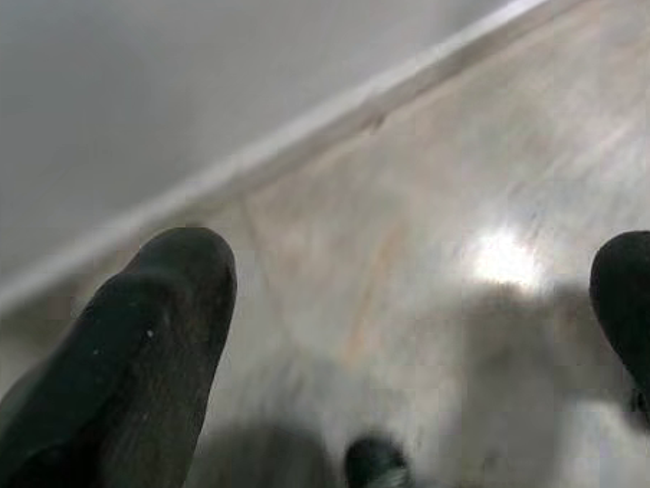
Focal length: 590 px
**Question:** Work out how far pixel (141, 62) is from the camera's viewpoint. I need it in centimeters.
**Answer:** 32.8 cm

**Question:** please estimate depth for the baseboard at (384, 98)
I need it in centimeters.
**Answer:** 60.5 cm

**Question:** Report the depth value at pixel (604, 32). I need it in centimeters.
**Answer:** 66.7 cm

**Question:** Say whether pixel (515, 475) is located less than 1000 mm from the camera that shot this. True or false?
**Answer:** true

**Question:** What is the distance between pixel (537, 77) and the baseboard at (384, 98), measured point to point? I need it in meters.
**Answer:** 0.203 m

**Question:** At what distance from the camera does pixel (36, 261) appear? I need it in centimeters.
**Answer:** 54.3 cm

